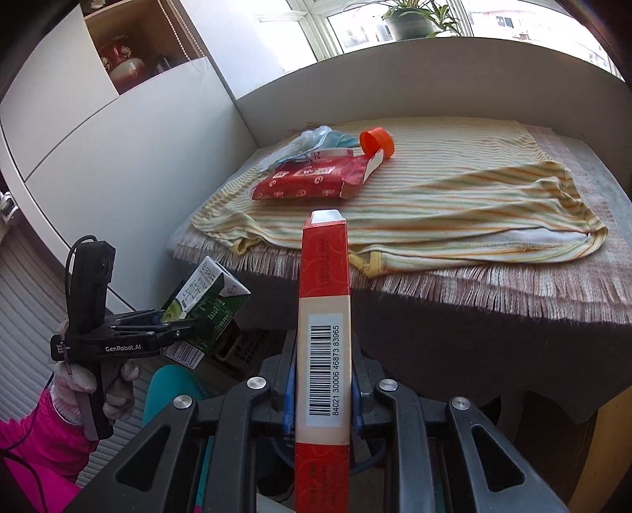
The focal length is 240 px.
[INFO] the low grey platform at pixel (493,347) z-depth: 15 cm.
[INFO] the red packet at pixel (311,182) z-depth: 25 cm.
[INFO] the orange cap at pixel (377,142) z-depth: 26 cm.
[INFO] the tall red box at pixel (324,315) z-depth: 10 cm.
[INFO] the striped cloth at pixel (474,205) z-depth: 17 cm.
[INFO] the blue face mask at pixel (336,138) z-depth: 35 cm.
